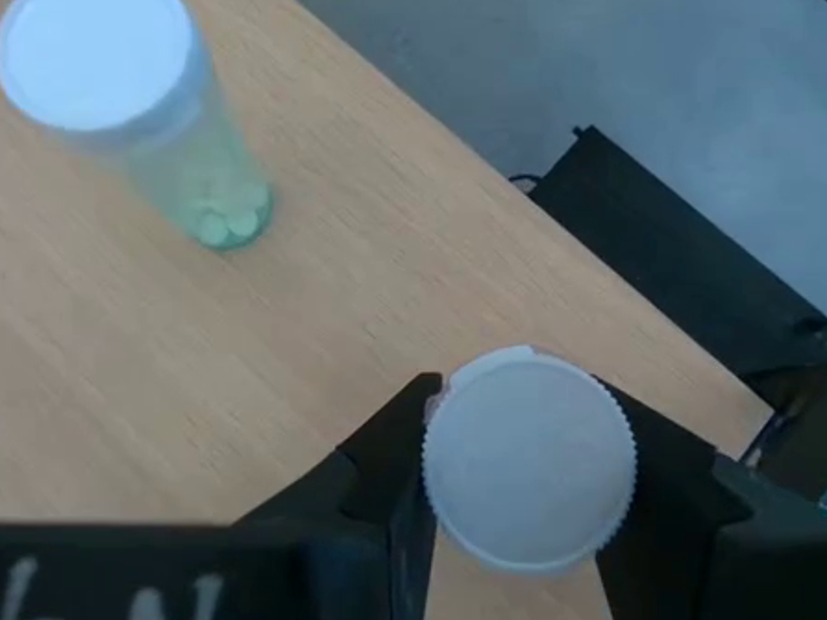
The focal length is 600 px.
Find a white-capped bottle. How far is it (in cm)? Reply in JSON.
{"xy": [528, 458], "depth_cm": 7.4}
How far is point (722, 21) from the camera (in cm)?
77.4
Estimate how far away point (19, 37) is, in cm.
7.7
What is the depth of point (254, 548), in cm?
3.3
